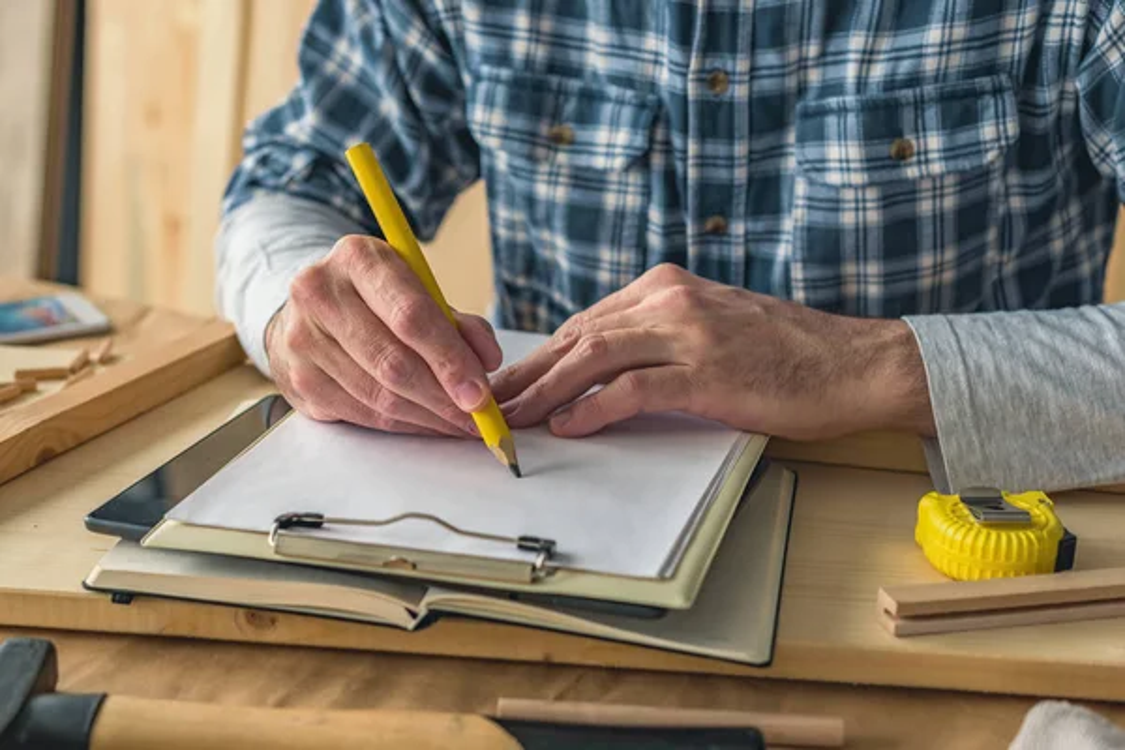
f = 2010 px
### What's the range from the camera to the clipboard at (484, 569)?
Approx. 29 in

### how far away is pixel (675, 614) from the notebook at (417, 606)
Approx. 4 in

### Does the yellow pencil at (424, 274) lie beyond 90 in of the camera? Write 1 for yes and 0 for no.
0

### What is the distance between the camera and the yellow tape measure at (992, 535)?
Approx. 31 in

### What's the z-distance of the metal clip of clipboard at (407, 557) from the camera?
Approx. 29 in

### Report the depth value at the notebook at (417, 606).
Approx. 30 in

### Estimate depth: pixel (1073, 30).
Approx. 42 in

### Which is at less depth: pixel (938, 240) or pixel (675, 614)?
Pixel (675, 614)

